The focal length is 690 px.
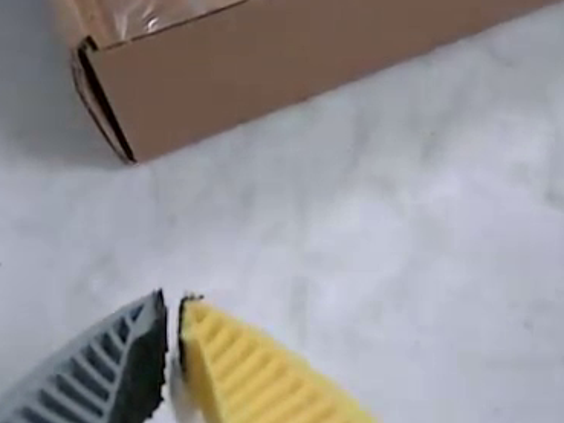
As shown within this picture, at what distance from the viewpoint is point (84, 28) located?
152mm

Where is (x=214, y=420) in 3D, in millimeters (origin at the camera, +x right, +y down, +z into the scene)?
(-10, 32, 106)

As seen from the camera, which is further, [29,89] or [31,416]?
[29,89]

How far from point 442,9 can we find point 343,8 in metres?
0.03

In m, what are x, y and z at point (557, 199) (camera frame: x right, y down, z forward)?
(0.068, -0.003, 0.179)

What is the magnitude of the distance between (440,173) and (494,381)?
52 mm

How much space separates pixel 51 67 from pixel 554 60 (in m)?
0.15

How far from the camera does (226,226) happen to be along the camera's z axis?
18.6 centimetres

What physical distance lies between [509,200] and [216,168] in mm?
77

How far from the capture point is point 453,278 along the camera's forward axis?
0.17 metres

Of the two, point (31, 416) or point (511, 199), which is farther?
point (511, 199)

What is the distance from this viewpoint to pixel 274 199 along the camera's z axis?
0.19m

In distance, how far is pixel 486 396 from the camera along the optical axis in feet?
0.54

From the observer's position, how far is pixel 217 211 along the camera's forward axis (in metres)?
0.19

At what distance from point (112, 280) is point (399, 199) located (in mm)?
79

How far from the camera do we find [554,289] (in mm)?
171

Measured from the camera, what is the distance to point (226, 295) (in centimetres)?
17.9

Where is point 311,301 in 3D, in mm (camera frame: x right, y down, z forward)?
(7, 23, 177)

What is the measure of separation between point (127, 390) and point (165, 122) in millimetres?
90

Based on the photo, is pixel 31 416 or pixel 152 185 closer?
pixel 31 416

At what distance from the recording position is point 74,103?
8.02 inches
